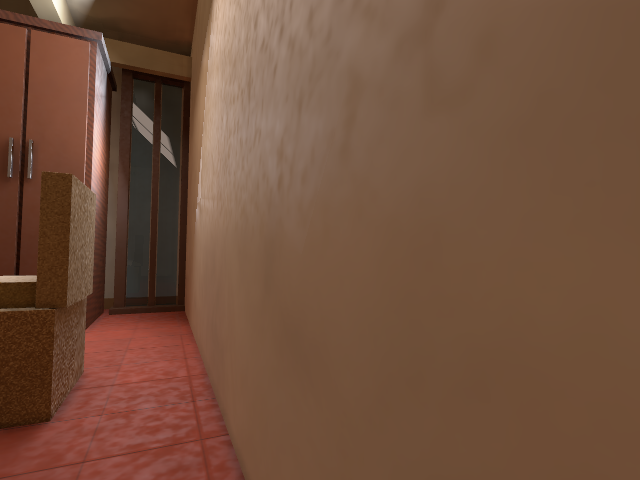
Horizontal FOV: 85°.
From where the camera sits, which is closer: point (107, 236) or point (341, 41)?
point (341, 41)

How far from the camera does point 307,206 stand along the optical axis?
611mm

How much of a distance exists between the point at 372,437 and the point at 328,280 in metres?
0.211

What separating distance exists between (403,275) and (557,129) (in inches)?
7.34

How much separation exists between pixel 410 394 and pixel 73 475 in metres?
1.153

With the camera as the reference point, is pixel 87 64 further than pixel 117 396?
Yes

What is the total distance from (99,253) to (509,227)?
12.735 feet

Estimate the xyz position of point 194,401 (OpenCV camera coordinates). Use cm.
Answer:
(-54.1, 69.7, 151.3)

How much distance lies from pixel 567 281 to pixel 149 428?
146.8cm

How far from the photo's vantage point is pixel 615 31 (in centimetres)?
19.5

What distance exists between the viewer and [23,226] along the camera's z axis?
105.73 inches

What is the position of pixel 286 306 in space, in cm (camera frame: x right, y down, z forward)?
(-6.7, 13.3, 70.0)

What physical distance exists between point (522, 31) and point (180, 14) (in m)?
4.221

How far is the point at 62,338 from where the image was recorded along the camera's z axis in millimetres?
1447

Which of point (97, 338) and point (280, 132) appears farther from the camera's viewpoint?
point (97, 338)

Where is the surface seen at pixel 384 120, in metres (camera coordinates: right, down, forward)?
(0.074, -0.136, 0.401)

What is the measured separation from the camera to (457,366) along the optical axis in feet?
0.958

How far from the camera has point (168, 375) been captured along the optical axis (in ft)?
6.012

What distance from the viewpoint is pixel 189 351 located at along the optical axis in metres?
2.287

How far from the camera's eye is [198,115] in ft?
9.500

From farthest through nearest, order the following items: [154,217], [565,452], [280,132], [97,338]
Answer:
[154,217], [97,338], [280,132], [565,452]

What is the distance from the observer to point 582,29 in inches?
8.29

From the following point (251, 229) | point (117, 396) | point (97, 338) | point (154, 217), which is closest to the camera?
point (251, 229)
